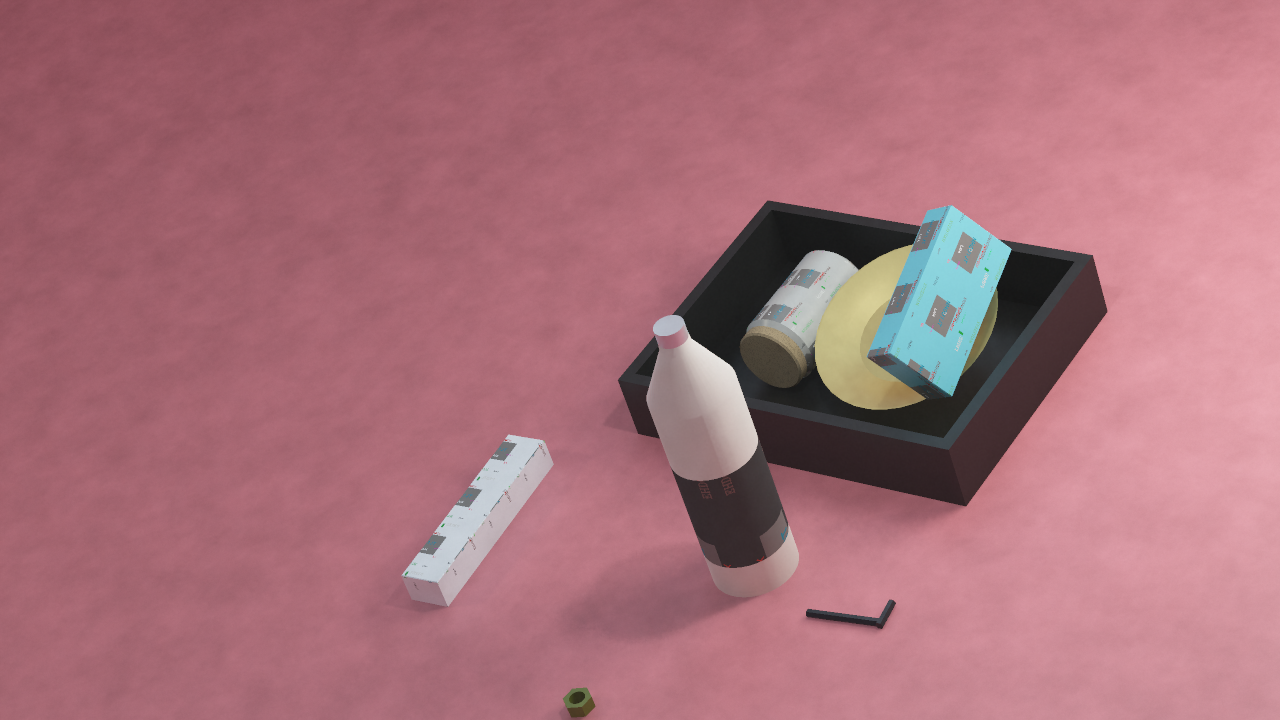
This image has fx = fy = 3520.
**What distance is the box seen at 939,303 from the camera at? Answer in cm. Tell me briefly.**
The box seen at 939,303 sits about 346 cm away.

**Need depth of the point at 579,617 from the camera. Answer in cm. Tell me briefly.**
About 346 cm.

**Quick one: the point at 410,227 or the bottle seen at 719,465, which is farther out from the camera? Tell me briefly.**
The point at 410,227 lies farther out.

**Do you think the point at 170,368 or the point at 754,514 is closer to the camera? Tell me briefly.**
The nearer one is the point at 754,514.

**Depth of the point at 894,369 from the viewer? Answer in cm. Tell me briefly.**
Approximately 345 cm.

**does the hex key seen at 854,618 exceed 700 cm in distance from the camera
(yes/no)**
No.

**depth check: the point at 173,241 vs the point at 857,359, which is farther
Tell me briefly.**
The point at 173,241 is more distant.

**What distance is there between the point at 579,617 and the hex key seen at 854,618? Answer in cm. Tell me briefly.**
About 29 cm apart.

